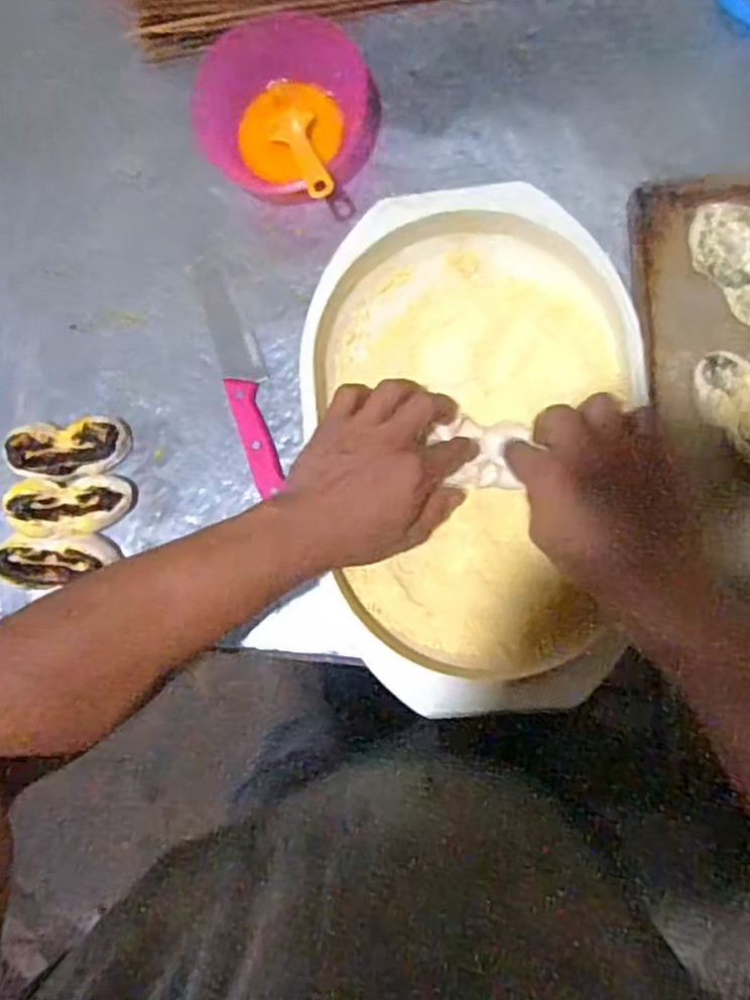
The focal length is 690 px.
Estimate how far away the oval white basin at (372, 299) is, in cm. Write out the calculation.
Opposite edges: (458, 188), (498, 712)
Real span ≈ 39.9 cm
Span in pixels = sqrt((498 - 458)^2 + (712 - 188)^2) = 526 px
Depth = focal length * real span / span in pixels = 690 * 39.9 / 526 = 52.3 cm
